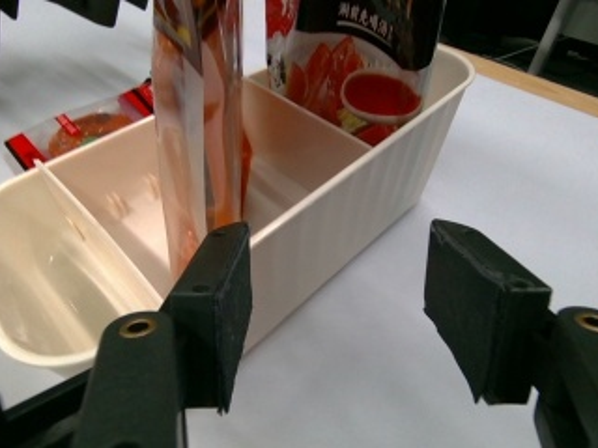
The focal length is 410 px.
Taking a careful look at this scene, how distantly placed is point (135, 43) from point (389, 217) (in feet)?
1.123

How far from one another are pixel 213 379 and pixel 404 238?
0.659ft

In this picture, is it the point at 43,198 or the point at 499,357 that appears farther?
the point at 43,198

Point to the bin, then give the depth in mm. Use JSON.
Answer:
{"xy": [320, 232], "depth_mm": 171}

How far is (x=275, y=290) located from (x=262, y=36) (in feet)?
1.149

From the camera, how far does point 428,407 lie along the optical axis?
0.615ft

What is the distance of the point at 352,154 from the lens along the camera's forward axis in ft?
0.730

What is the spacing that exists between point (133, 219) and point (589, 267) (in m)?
0.282

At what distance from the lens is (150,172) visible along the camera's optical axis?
0.257 m

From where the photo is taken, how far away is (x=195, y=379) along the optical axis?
0.073m

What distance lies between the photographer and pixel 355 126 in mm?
217

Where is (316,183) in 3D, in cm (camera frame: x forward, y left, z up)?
(26.0, -1.1, 2.6)

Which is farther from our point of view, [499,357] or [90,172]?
[90,172]

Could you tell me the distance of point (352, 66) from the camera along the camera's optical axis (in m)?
0.209

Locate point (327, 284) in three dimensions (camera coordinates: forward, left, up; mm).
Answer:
(230, -16, -34)

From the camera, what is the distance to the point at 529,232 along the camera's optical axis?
0.855ft

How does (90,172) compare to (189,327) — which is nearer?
(189,327)

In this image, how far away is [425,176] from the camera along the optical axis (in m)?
0.244
